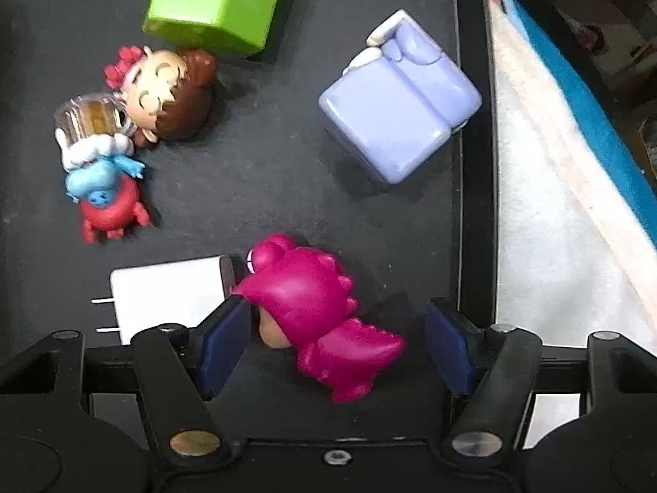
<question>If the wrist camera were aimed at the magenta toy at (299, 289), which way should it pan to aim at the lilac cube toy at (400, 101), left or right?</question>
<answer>right</answer>
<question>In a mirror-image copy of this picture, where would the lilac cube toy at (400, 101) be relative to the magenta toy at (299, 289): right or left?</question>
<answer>left</answer>
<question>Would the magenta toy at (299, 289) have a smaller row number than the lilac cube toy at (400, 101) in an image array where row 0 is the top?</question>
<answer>no</answer>
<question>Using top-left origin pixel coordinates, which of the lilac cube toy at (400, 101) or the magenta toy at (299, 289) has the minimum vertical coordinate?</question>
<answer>the lilac cube toy</answer>
